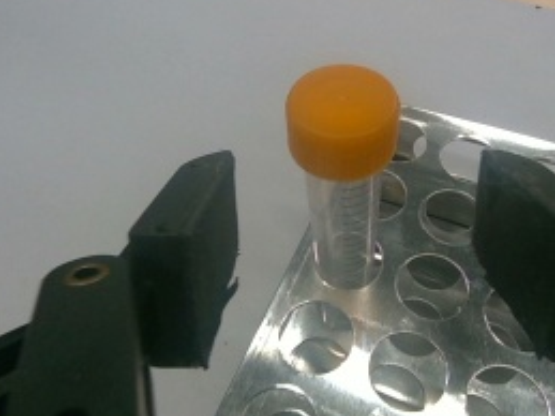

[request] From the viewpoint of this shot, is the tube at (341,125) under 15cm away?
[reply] Yes.
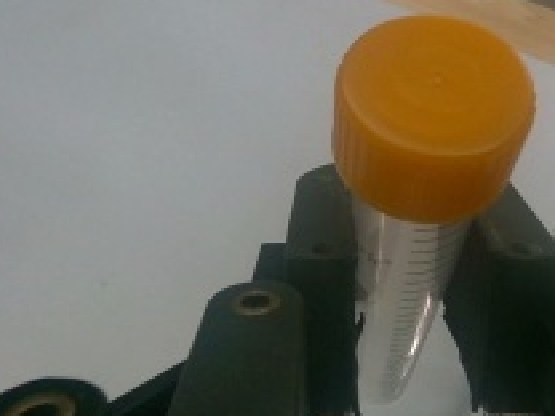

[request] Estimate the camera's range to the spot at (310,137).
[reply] 33.9cm.
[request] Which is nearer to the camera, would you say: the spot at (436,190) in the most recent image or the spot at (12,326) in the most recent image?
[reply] The spot at (436,190) in the most recent image.
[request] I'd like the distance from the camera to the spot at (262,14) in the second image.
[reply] 41.9cm.
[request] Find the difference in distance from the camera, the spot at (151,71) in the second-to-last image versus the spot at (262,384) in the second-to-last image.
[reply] 17.6cm.
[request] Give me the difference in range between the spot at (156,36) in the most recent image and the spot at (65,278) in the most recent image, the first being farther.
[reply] 11.7cm.
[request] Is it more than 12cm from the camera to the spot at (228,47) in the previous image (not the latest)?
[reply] Yes.
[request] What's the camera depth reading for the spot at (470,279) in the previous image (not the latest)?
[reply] 12.1cm.
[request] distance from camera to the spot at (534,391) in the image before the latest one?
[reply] 10.5cm.
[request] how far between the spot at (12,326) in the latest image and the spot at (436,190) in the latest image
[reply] 25.8cm.
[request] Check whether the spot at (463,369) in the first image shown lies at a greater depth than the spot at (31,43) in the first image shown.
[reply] No.
